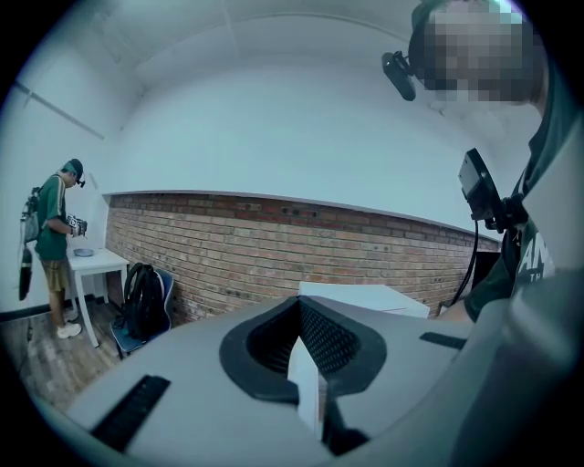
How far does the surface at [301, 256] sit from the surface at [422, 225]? Around 101.8 cm
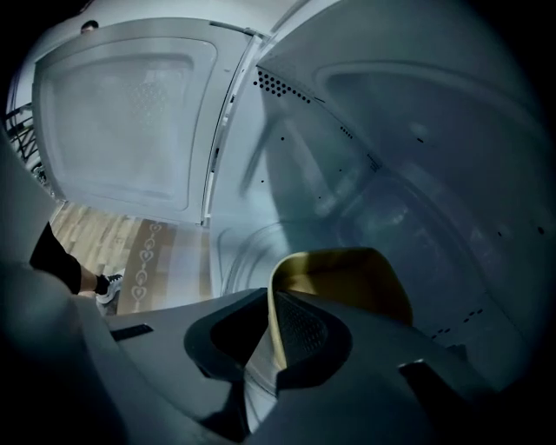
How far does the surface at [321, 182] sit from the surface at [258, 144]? Around 12.3 cm
